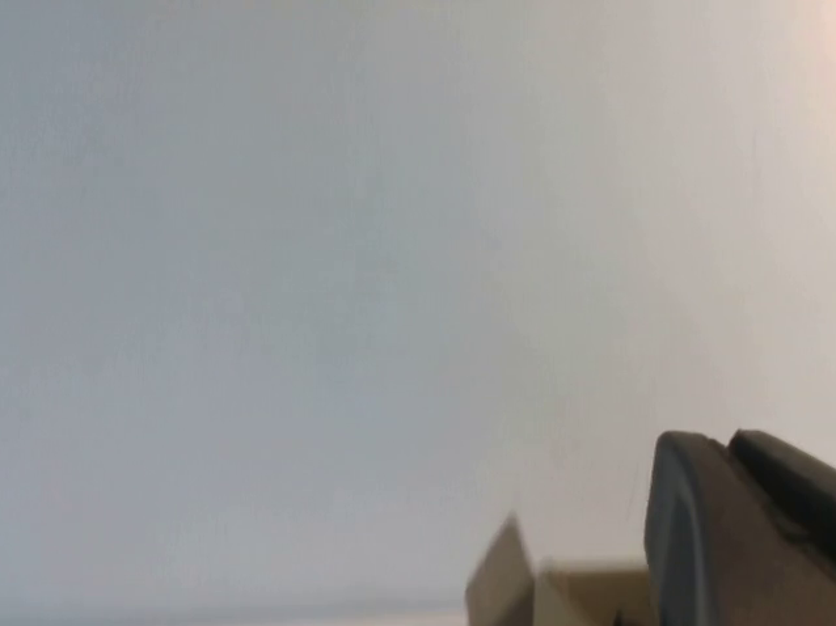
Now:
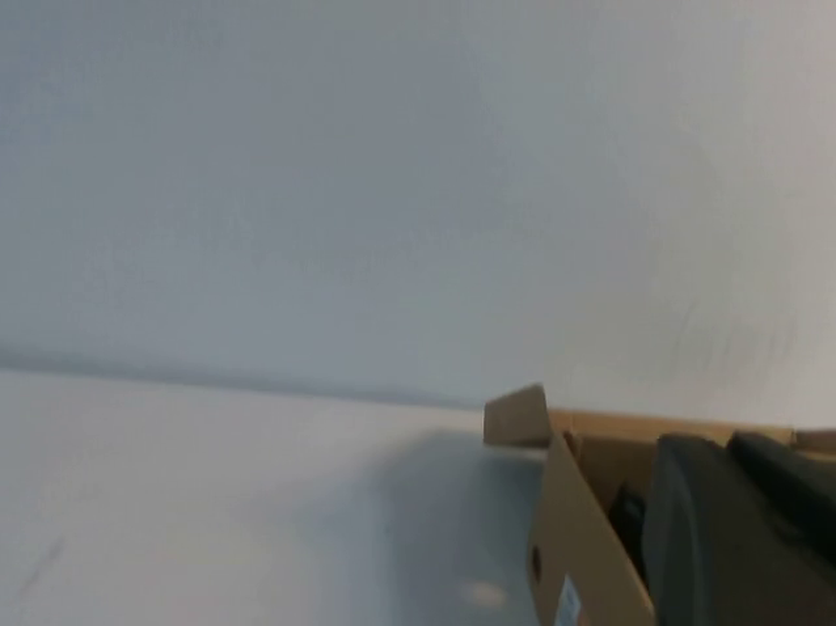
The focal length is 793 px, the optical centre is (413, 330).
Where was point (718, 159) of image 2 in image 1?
[641, 275]
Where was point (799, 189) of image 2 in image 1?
[724, 294]
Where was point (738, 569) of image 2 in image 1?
on the gripper
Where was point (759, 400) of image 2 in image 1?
hidden
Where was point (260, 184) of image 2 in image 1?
[208, 356]
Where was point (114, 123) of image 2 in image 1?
[60, 316]
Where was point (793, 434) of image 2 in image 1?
hidden
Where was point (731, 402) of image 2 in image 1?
hidden
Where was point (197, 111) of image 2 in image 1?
[141, 294]
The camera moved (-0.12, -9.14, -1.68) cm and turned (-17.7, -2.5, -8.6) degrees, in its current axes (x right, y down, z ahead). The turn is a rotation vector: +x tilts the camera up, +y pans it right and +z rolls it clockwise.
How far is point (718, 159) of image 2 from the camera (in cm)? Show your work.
Match in image 1: (641, 275)
Lens distortion: small
With the camera's turn undone = (641, 275) rotated by (17.7, 2.5, 8.6) degrees = (721, 55)
Shift in y = 55 − 159 = -104 px
Pixels from centre = 55 − 330 = -275 px
Depth = (focal length × move down − pixels from centre × move ahead) ÷ shift = (793 × (-9.14) − (-275) × (-1.68)) ÷ (-104) = (-7248.02 − 462) ÷ (-104) = -7710.02 ÷ (-104) = 74.1 cm
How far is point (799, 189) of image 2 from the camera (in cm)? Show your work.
Match in image 1: (724, 294)
Lens distortion: small
With the camera's turn undone = (724, 294) rotated by (17.7, 2.5, 8.6) degrees = (805, 90)
Shift in y = 90 − 189 = -99 px
Pixels from centre = 90 − 330 = -240 px
Depth = (focal length × move down − pixels from centre × move ahead) ÷ shift = (793 × (-9.14) − (-240) × (-1.68)) ÷ (-99) = (-7248.02 − 403.2) ÷ (-99) = -7651.22 ÷ (-99) = 77.3 cm
